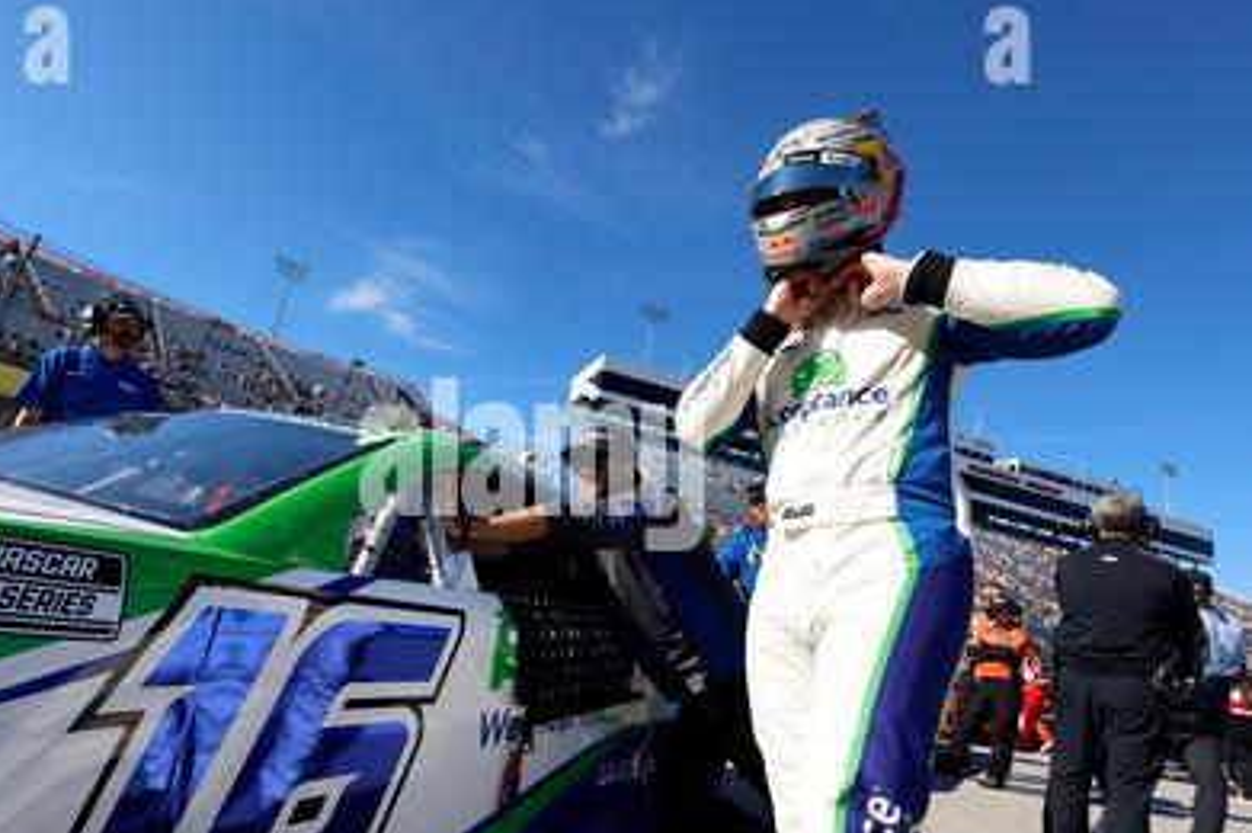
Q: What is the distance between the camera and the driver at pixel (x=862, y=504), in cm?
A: 199.7 centimeters
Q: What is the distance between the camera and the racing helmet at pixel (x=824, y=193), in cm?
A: 210.1 centimeters
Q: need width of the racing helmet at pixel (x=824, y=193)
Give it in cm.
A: 27.2 centimeters
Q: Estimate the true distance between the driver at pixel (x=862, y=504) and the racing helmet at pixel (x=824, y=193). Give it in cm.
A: 60.4 centimeters
